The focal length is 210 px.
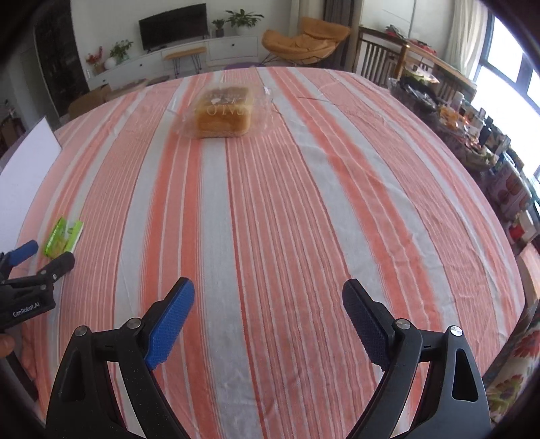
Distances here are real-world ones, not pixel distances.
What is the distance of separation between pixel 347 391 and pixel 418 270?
118 millimetres

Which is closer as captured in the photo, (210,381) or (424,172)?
(210,381)

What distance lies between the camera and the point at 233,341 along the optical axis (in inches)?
4.79

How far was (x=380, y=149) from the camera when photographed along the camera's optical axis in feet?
0.786

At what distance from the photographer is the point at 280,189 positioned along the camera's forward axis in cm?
19.4

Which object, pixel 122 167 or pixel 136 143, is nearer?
pixel 122 167

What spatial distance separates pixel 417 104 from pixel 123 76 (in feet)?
10.022

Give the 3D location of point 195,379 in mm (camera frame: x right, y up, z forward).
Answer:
(-48, -104, 105)

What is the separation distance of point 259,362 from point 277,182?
156 mm

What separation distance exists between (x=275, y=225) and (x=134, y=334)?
5.24 inches

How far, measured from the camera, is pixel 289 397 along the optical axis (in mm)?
100

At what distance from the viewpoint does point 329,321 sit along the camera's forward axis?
12.9 centimetres

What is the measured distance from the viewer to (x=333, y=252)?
159mm

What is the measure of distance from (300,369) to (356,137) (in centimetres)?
27.4

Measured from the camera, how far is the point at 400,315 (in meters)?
0.127

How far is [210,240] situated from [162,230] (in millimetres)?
48

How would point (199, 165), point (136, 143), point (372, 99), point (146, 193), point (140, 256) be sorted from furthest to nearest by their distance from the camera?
point (372, 99) > point (136, 143) > point (199, 165) > point (146, 193) > point (140, 256)

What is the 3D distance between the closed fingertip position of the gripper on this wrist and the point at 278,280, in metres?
0.019

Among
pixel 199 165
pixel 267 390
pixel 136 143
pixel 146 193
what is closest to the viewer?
pixel 267 390

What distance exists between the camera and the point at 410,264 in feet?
0.494

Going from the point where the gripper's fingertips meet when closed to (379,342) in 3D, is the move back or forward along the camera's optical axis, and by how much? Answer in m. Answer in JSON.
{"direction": "back", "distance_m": 0.064}

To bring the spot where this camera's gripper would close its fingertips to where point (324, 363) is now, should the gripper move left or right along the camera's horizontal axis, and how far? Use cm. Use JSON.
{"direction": "right", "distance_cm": 3.7}

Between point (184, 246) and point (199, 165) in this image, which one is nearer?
point (184, 246)

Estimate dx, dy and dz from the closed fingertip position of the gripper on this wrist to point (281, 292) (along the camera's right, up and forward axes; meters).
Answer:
(0.009, -0.012, 0.012)

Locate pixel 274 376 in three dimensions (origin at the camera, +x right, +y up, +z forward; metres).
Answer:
(0.005, -0.099, 0.109)

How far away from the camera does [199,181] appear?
200mm

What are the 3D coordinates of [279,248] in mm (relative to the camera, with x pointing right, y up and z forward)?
(10, -19, 161)
